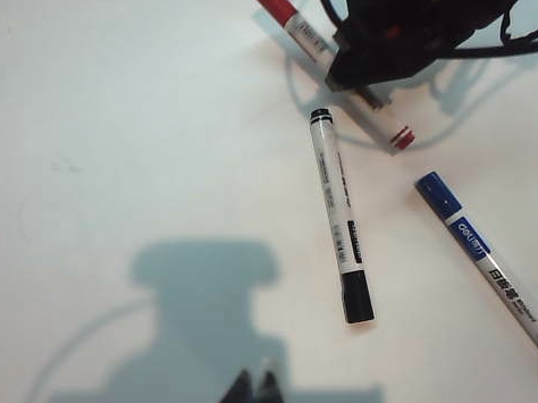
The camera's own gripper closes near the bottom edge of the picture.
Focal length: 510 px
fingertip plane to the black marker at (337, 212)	22.7 centimeters
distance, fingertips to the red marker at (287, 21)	28.7 centimeters
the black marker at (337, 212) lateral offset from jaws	Right 2.8 centimeters
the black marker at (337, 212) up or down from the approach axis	Down
